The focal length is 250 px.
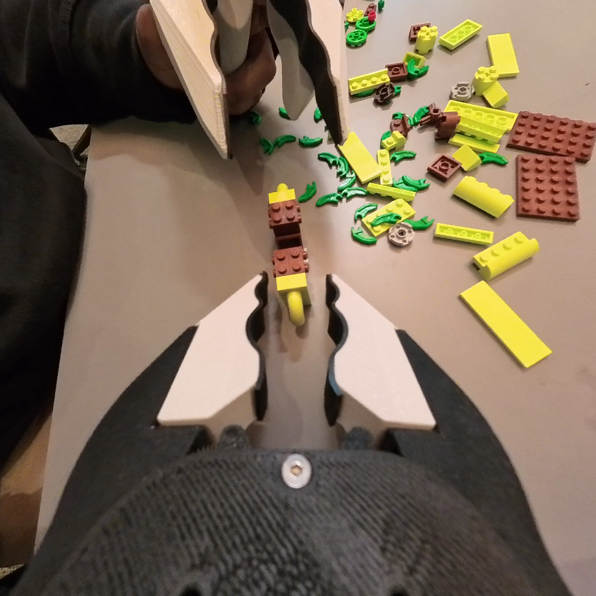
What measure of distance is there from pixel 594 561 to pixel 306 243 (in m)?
0.203

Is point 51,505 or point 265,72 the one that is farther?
point 265,72

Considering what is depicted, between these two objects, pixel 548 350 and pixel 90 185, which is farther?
pixel 90 185

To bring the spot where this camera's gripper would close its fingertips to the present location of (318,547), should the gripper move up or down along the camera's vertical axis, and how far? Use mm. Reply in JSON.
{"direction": "down", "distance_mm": 55}

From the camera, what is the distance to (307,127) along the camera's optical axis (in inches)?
8.22

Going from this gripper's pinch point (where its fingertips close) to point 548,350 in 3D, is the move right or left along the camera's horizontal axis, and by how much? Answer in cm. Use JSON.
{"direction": "right", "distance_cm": 13.0}

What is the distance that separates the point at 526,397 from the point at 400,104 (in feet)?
0.732

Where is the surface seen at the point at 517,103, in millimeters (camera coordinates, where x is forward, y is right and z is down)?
(187, 164, -146)

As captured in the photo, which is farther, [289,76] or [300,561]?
[289,76]

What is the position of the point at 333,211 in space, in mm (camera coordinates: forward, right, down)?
(179, 25, -62)

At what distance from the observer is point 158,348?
6.44 inches

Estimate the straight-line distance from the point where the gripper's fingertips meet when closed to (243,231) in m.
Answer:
0.062

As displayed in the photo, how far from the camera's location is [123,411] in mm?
64

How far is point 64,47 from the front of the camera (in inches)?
8.30

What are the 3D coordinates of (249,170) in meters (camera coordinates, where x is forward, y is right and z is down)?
(0.202, -0.040, -0.103)

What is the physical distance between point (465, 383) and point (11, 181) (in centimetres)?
33.5

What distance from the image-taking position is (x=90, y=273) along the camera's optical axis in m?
0.190

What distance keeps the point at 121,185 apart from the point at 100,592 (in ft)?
0.849

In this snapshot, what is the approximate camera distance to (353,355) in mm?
81

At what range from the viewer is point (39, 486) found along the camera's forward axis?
188 millimetres

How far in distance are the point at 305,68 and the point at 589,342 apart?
0.207 meters

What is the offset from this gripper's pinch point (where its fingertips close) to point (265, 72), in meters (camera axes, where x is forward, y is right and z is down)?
(0.030, -0.024, -0.150)

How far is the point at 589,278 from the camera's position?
0.465 ft

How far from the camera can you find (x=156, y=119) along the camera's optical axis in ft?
0.789

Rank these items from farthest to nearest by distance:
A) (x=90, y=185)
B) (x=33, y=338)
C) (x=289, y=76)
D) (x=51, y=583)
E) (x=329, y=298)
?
(x=90, y=185)
(x=33, y=338)
(x=289, y=76)
(x=329, y=298)
(x=51, y=583)

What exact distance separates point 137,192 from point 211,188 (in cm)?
6.6

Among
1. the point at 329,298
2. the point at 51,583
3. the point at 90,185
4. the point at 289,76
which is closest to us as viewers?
the point at 51,583
